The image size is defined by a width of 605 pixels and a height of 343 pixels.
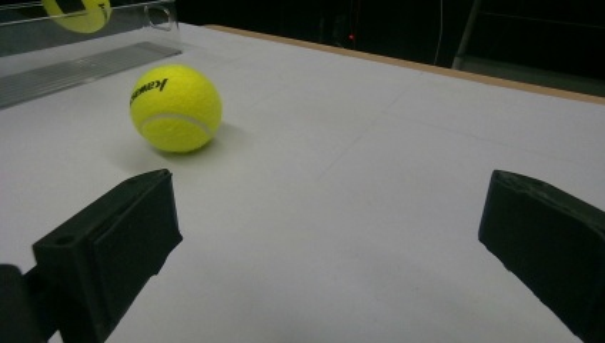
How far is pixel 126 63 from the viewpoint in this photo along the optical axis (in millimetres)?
400

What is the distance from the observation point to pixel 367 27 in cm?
181.2

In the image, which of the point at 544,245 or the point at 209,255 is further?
the point at 209,255

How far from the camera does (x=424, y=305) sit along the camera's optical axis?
15.0 centimetres

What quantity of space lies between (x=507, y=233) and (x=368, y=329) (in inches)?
3.27

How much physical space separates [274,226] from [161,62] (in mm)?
350

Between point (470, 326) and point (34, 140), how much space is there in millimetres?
339

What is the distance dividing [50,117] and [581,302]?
15.05 inches

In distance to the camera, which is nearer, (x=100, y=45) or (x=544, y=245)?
(x=544, y=245)

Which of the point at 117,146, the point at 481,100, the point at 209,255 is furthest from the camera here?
the point at 481,100

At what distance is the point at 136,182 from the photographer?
0.078 m

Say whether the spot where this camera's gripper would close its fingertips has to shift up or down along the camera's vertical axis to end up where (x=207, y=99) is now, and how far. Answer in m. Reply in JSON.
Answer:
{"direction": "up", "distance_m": 0.058}

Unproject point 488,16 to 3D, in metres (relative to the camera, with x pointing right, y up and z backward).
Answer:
(0.824, 0.682, -1.357)

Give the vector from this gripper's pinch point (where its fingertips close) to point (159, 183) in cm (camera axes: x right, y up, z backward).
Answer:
(-4.5, 0.3, 3.4)

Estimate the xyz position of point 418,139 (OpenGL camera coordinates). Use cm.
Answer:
(10.3, 2.8, -27.4)

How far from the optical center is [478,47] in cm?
144.0

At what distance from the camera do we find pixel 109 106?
31.3 cm

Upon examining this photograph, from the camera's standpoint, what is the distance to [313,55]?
467 millimetres

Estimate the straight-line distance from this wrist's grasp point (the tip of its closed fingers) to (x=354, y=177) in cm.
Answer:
11.9

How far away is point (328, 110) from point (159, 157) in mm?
165

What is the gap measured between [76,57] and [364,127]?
12.99 inches

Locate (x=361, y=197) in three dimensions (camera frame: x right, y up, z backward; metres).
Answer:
(0.041, -0.018, -0.211)

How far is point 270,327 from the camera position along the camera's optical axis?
0.139 m

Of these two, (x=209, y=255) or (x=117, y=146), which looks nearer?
(x=209, y=255)

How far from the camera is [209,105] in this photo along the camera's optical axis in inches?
8.84

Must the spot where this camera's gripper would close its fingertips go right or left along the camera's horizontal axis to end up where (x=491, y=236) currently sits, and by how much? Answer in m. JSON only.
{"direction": "right", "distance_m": 0.045}

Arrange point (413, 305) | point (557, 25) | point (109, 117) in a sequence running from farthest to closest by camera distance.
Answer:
point (557, 25) > point (109, 117) > point (413, 305)
